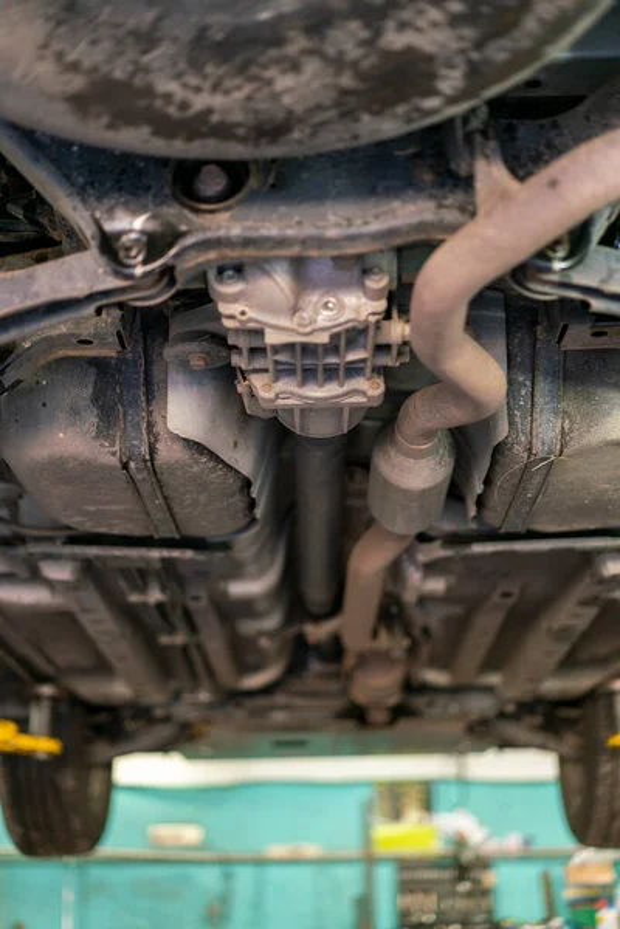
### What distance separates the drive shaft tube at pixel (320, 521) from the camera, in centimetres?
264.9 cm

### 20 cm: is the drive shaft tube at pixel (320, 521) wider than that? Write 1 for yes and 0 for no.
0

